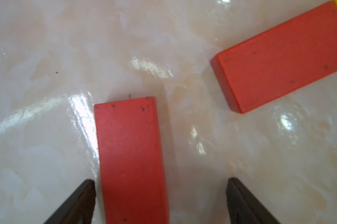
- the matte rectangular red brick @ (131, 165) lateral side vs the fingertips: left
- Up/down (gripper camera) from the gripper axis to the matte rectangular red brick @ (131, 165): up
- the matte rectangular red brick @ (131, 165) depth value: 8.8 cm
